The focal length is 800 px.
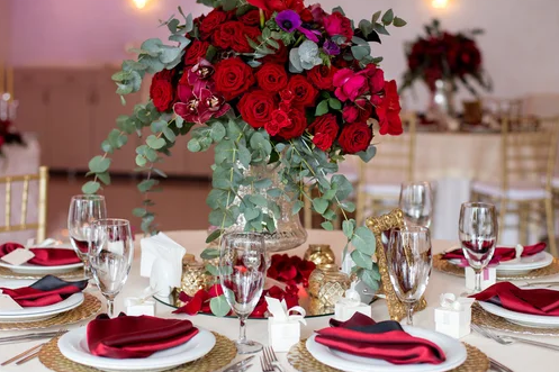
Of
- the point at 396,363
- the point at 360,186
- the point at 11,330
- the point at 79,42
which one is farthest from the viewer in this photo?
the point at 79,42

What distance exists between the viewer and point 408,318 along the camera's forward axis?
136 centimetres

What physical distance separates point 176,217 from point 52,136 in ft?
14.2

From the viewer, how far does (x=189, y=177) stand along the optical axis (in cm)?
1003

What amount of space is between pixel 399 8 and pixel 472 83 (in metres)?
1.21

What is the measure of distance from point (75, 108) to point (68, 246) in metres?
8.82

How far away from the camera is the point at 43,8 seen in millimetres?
10870

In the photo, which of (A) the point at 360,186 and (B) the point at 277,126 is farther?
(A) the point at 360,186

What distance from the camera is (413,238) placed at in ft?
4.18

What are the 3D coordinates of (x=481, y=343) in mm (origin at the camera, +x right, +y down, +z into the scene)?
(334, 260, 1327)

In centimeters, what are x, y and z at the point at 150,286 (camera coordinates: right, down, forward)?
(-25, 20, 157)

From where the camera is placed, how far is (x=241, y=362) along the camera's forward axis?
3.91 ft

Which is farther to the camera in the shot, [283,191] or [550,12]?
[550,12]

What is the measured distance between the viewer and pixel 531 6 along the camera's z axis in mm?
8656

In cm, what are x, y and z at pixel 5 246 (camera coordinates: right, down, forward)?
(-65, 14, 191)

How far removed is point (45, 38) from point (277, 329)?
10.4m

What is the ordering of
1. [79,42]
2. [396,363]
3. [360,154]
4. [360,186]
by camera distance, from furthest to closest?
[79,42]
[360,186]
[360,154]
[396,363]

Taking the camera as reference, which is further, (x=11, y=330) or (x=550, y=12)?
(x=550, y=12)

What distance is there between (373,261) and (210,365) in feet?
1.55

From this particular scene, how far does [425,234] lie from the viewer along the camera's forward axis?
129cm

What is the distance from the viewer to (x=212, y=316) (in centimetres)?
147

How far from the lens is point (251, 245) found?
47.4 inches

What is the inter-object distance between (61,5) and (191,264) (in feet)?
32.3
